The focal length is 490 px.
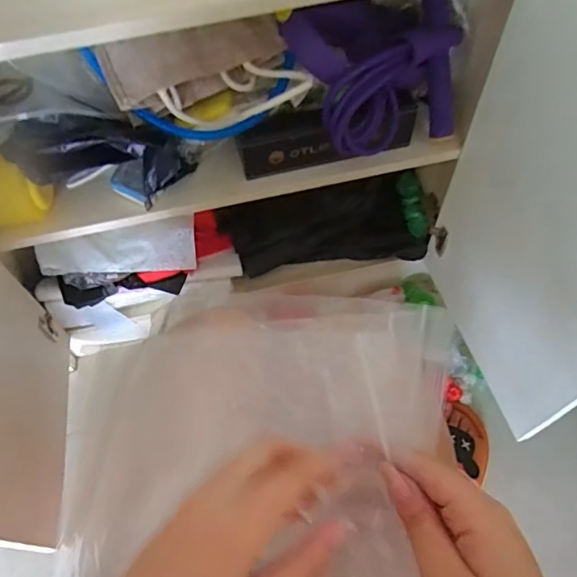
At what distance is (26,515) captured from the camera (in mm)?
614

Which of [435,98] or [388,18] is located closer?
[388,18]

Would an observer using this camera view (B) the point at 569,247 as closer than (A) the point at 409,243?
Yes

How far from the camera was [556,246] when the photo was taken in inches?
23.44

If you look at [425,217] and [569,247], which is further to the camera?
[425,217]

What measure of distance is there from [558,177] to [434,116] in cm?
21.2

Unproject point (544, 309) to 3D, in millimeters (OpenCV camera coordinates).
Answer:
(326, 27, 639)

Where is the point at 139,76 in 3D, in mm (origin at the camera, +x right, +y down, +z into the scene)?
(-180, -253, 597)

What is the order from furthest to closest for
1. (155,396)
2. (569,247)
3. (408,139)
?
(408,139)
(569,247)
(155,396)

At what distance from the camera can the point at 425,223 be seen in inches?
35.37

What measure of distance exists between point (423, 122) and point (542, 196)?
0.205m

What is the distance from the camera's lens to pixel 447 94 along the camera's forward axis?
703mm

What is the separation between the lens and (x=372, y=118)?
2.161 ft

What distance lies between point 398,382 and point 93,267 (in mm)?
606

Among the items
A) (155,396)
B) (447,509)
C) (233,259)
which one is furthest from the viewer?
(233,259)

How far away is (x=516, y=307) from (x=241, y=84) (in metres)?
0.480

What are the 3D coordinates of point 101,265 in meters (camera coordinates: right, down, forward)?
(-0.297, -0.036, 0.772)

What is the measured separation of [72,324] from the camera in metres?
0.867

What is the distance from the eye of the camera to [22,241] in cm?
67.7

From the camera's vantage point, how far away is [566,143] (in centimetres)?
54.4

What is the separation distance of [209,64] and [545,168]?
416 mm

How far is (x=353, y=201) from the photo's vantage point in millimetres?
887

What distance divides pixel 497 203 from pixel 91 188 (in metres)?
0.581
